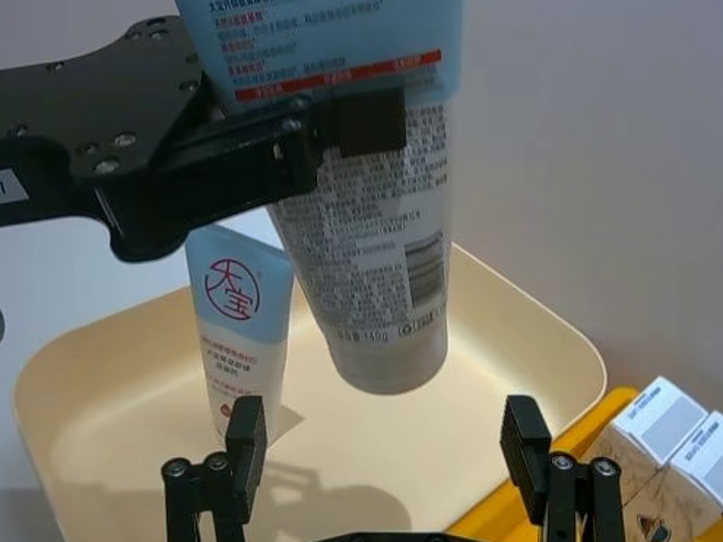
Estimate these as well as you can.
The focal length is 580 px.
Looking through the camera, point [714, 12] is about 29.8 centimetres away.
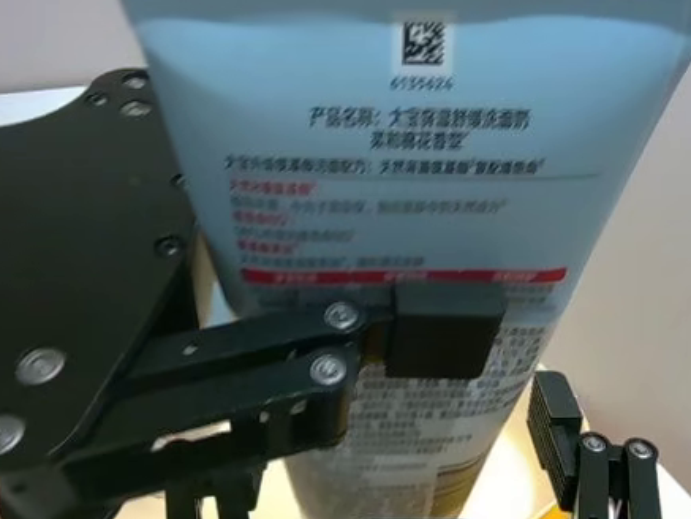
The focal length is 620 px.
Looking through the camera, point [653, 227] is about 32.9 centimetres away.
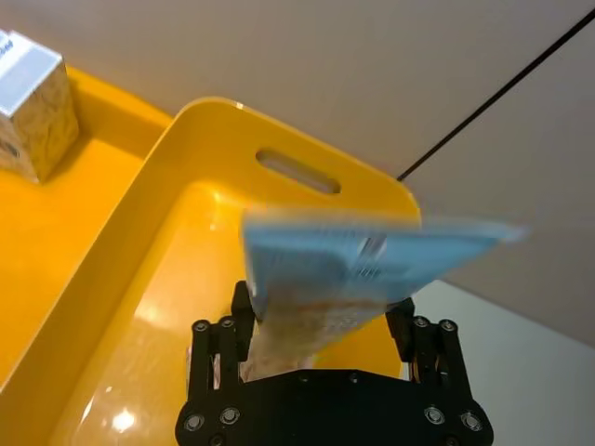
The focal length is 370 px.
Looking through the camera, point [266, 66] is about 24.0 centimetres away.
